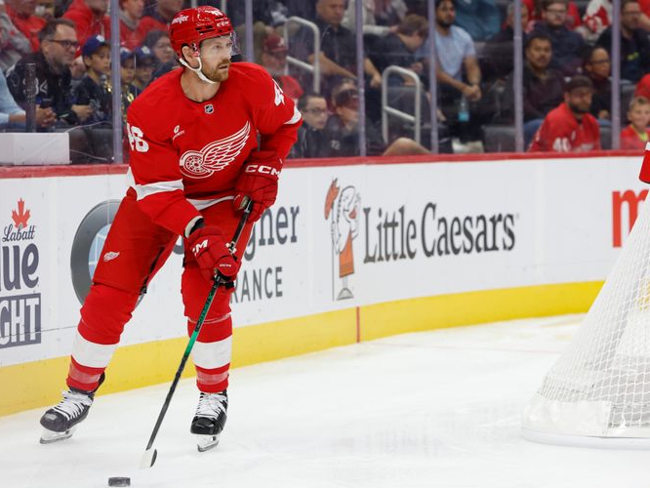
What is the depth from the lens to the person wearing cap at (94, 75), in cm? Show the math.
Edge pixels: (92, 36), (92, 123)
Real size parallel to the image plane ≈ 34.9 cm
Size in pixels = 123 - 36 = 87 px
Focal length ≈ 2610 px
Depth = focal length · real size / size in pixels = 2610 · 34.9 / 87 = 1047.0 cm
